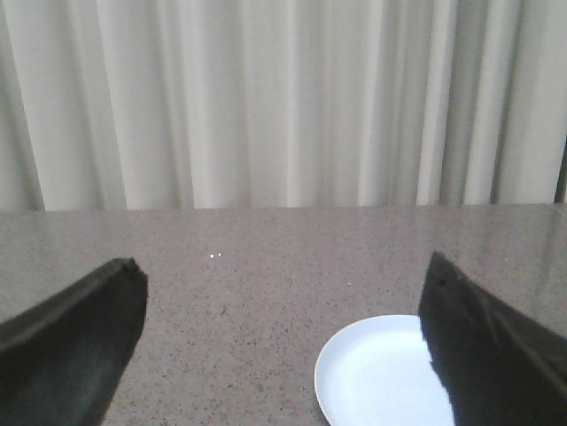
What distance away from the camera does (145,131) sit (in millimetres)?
771

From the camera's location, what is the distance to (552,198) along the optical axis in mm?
785

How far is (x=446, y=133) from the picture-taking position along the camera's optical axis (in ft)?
2.52

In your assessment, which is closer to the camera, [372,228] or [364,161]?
[372,228]

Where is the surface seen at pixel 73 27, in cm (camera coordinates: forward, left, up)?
(72.6, 34.8, 27.4)

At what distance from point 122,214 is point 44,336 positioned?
2.564ft

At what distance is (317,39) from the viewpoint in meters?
0.71

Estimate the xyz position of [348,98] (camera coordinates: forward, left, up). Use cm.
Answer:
(74.5, -11.0, 16.1)

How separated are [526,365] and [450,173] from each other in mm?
780

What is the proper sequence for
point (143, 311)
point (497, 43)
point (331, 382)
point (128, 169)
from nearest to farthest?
1. point (143, 311)
2. point (331, 382)
3. point (497, 43)
4. point (128, 169)

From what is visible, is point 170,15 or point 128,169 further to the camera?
point 128,169

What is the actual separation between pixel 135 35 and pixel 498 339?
2.463 feet

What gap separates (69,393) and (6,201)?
905mm

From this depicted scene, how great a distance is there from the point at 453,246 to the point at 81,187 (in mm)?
657

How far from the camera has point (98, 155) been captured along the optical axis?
2.629 feet

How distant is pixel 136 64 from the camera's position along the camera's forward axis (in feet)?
2.39

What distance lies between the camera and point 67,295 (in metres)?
0.08

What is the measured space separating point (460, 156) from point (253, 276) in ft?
1.46

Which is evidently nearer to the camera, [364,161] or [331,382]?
[331,382]

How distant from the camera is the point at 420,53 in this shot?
2.359 feet

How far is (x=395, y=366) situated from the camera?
0.43 m

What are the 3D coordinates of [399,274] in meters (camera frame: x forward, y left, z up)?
(0.581, -0.153, -0.108)

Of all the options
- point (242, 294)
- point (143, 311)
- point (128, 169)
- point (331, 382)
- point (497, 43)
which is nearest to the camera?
point (143, 311)
